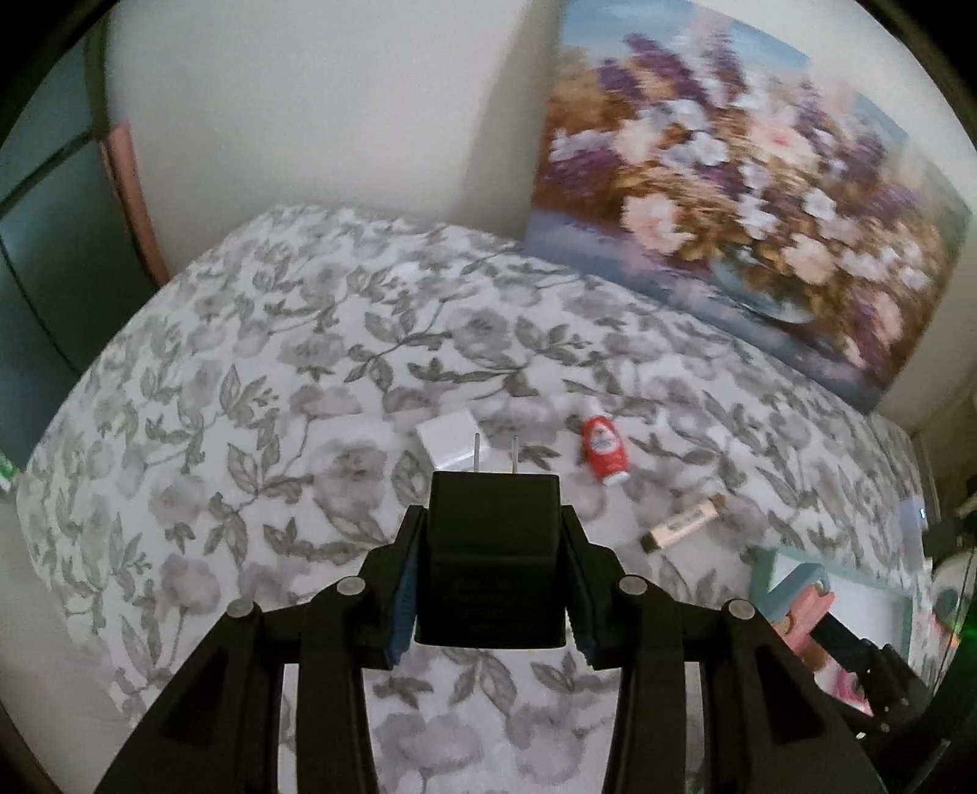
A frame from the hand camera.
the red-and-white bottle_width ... 3.0 centimeters
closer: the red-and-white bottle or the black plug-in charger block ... The black plug-in charger block
